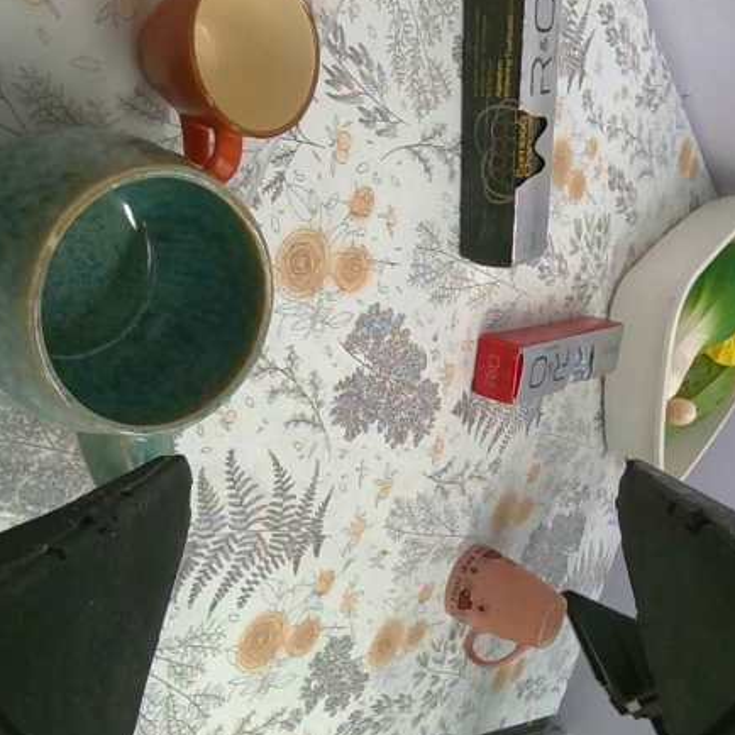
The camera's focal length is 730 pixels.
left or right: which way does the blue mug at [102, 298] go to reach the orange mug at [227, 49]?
right
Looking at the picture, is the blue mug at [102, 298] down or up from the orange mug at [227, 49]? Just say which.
down
